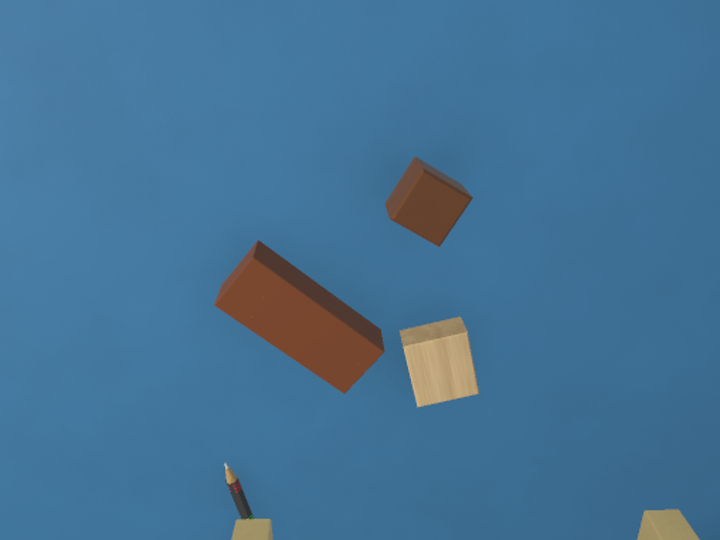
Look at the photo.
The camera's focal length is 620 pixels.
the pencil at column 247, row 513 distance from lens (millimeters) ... 358
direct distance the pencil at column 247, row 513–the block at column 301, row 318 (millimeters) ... 142
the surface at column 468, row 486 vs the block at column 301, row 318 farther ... surface at column 468, row 486
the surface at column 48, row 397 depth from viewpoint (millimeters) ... 329
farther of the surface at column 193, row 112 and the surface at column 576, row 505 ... surface at column 576, row 505
